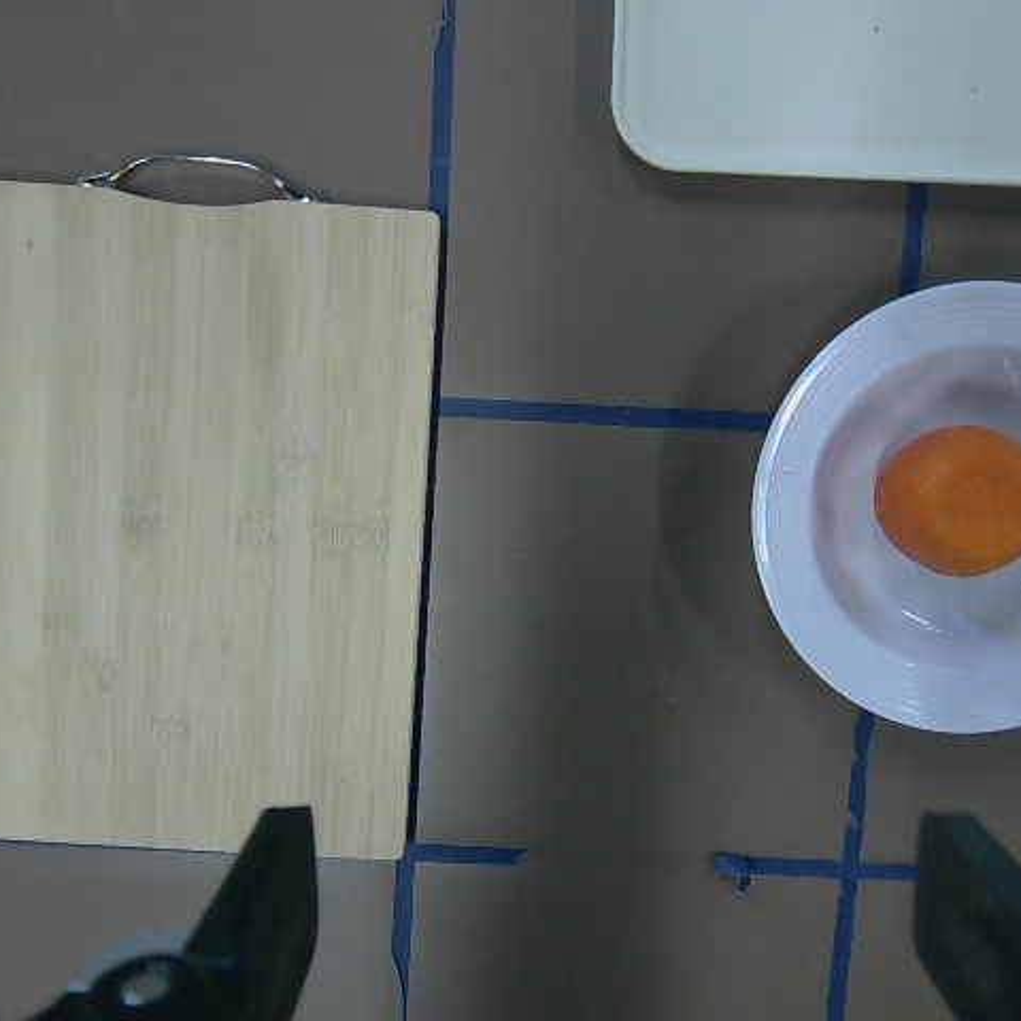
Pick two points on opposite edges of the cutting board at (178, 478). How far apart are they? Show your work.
True size ≈ 32.6 cm
Edge pixels: (161, 844), (192, 207)
Size in pixels = √((192 - 161)² + (844 - 207)²) = 638 px
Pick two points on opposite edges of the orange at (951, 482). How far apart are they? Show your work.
True size ≈ 7.1 cm
Edge pixels: (927, 433), (995, 568)
Size in pixels = √((995 - 927)² + (568 - 433)²) = 151 px
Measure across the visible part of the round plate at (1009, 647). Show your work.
True size ≈ 22.4 cm
Edge pixels: (972, 283), (972, 730)
Size in pixels = 730 - 283 = 447 px
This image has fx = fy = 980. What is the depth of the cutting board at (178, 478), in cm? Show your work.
Depth = focal length × true size / size in pixels = 980 × 32.6 / 638 = 50.1 cm
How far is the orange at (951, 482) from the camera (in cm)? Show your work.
Depth = focal length × true size / size in pixels = 980 × 7.1 / 151 = 46.1 cm
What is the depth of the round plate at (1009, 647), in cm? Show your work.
Depth = focal length × true size / size in pixels = 980 × 22.4 / 447 = 49.1 cm
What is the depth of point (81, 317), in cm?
48.8
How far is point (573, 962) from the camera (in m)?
0.537
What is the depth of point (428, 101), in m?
0.489
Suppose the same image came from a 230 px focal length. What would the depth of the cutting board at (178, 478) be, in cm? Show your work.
Depth = focal length × true size / size in pixels = 230 × 32.6 / 638 = 11.8 cm
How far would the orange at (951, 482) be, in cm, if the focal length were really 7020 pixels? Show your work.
Depth = focal length × true size / size in pixels = 7020 × 7.1 / 151 = 330.1 cm
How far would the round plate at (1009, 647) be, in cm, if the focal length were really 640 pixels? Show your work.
Depth = focal length × true size / size in pixels = 640 × 22.4 / 447 = 32.1 cm
